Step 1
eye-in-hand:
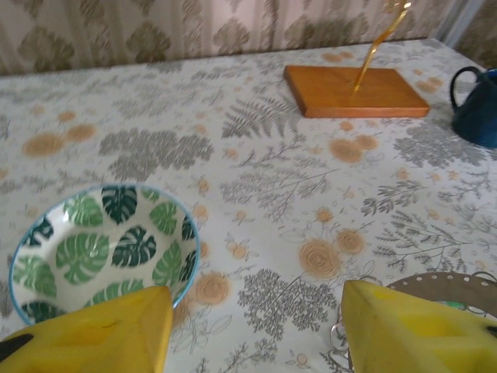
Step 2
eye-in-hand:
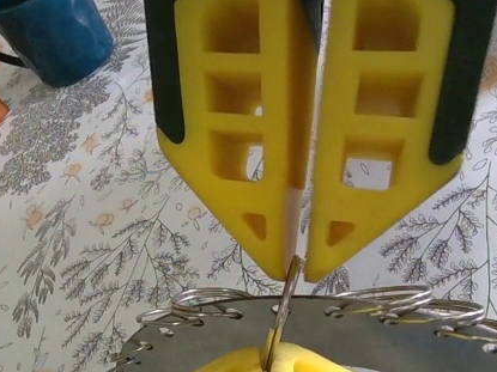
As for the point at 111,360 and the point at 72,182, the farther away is the point at 72,182.
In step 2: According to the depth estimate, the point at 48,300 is 293 millimetres from the camera.
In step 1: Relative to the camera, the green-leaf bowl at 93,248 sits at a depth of 253 millimetres.
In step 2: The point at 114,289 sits 283 millimetres from the camera.
